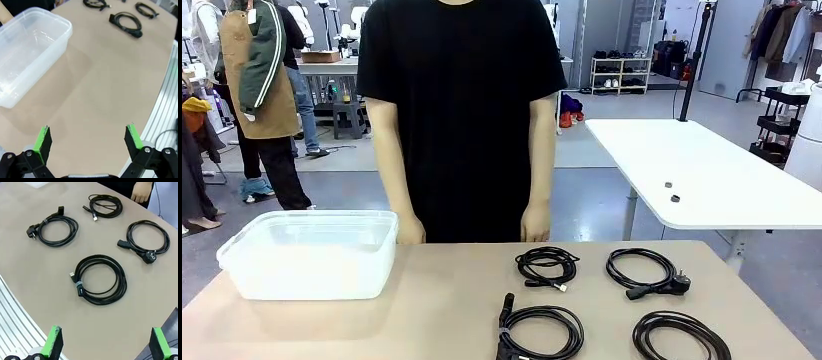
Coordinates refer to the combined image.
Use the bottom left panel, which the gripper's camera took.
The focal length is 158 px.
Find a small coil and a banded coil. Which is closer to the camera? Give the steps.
Small coil: at (103, 205), depth ~ 58.9 cm
Banded coil: at (100, 279), depth ~ 47.9 cm
Depths: 47.9 < 58.9
Closer to the camera: banded coil
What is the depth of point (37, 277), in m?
0.481
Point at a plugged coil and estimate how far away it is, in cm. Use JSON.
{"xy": [148, 240], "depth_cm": 53.5}
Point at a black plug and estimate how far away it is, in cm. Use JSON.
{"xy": [31, 231], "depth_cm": 51.4}
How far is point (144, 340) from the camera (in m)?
0.411
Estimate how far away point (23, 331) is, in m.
0.554
